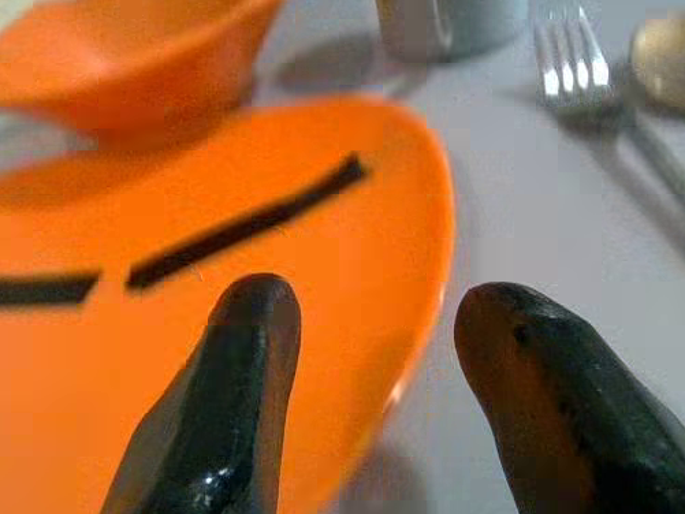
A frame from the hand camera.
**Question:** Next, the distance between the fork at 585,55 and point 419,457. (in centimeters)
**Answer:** 20.6 centimeters

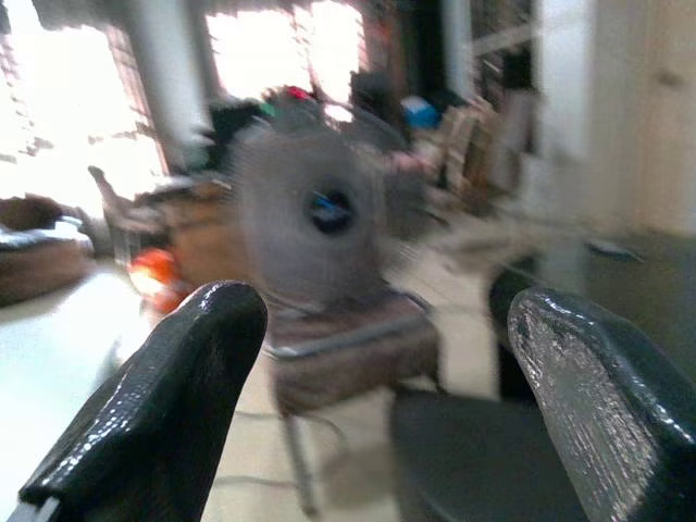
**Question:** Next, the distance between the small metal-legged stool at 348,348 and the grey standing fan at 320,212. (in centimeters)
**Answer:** 29.7 centimeters

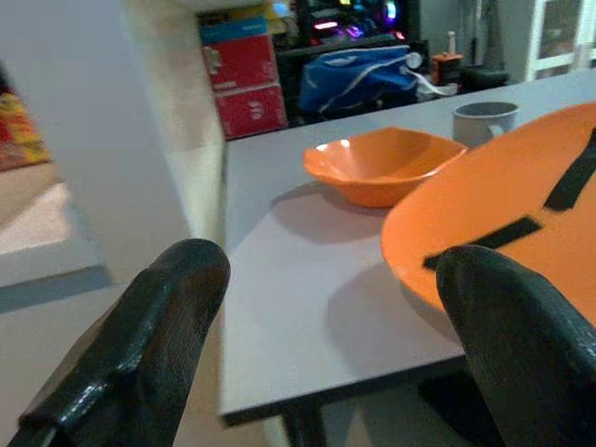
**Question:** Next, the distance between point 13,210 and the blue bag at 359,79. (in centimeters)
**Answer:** 76.8 centimeters

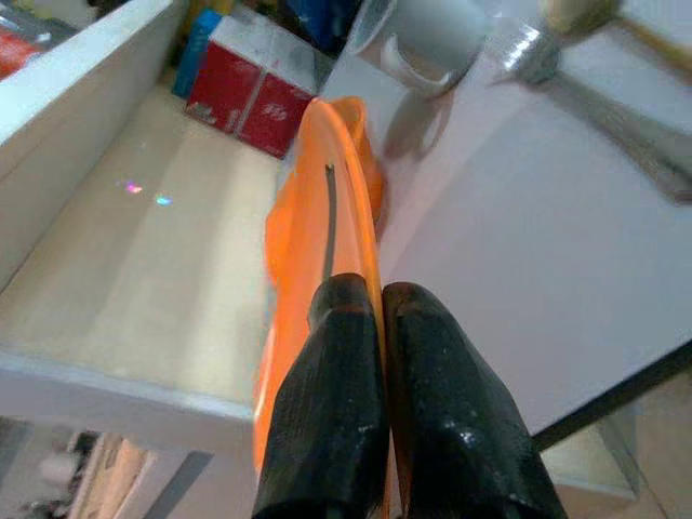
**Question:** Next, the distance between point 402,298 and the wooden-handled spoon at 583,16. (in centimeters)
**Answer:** 23.3 centimeters

